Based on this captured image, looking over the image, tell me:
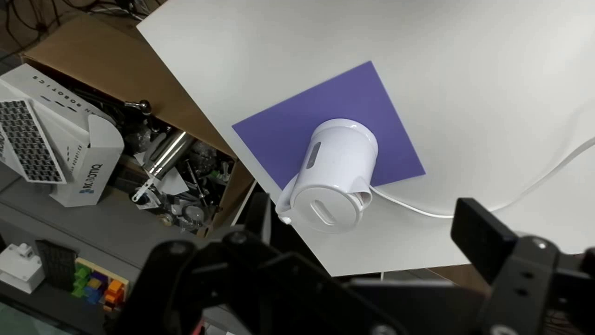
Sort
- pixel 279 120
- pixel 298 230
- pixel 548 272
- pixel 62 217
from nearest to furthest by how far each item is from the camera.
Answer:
pixel 548 272 → pixel 279 120 → pixel 298 230 → pixel 62 217

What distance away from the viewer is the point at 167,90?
1.18m

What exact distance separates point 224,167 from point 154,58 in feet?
1.54

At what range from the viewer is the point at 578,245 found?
702 mm

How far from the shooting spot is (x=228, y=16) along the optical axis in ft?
1.92

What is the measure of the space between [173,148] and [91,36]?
0.49m

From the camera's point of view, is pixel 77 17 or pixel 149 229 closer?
pixel 77 17

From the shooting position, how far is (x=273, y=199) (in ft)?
2.84

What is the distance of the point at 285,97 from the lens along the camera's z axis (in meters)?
0.66

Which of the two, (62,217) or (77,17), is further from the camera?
(62,217)

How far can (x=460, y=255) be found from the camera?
0.81 m

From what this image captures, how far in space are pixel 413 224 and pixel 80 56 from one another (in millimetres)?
1160

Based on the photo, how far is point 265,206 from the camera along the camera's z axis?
14.1 cm

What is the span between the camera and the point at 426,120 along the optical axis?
60.9 centimetres

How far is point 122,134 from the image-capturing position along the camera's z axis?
48.27 inches

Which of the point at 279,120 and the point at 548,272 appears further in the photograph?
the point at 279,120

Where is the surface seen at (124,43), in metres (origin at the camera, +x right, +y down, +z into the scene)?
(-0.628, -0.453, 1.233)

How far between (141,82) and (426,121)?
3.152 ft

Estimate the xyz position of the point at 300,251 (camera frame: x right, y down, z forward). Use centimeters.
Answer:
(0.8, 35.7, 149.0)

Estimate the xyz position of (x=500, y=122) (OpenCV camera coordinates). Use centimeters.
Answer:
(34.2, -7.9, 57.7)

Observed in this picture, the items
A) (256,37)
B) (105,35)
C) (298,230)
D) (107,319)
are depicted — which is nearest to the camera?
(256,37)

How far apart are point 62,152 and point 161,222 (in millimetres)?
478

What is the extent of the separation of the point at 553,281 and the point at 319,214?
0.48 meters
